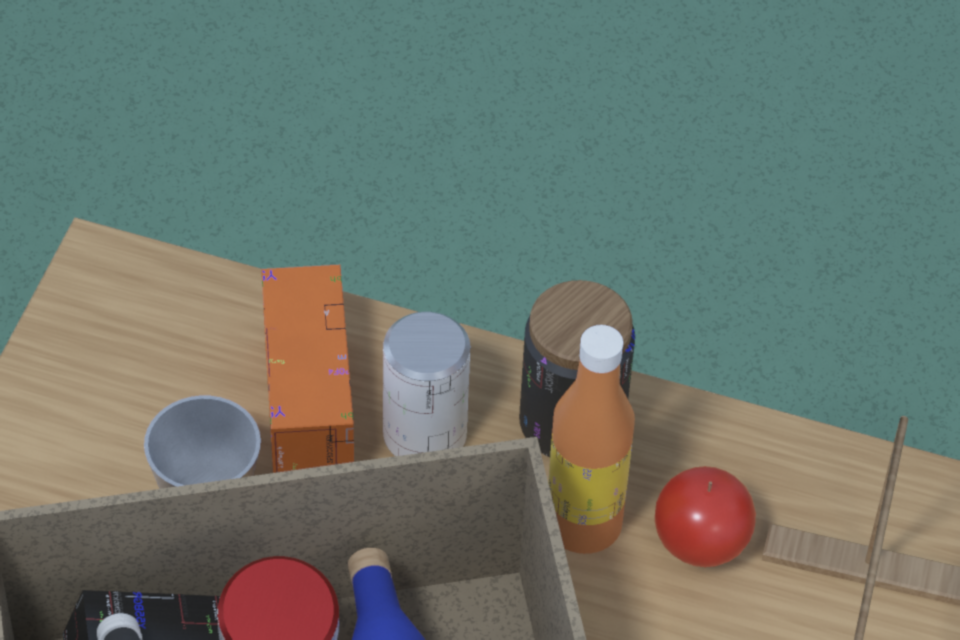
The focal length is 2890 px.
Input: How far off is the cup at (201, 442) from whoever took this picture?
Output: approx. 2.24m
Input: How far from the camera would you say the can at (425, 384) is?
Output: approx. 2.18m
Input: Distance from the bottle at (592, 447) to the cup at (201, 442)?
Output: approx. 0.32m
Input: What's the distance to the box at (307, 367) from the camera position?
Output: approx. 2.22m
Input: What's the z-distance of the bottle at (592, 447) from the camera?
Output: approx. 2.11m
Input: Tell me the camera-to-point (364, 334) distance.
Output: approx. 2.35m
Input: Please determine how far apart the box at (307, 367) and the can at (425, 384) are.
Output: approx. 0.10m
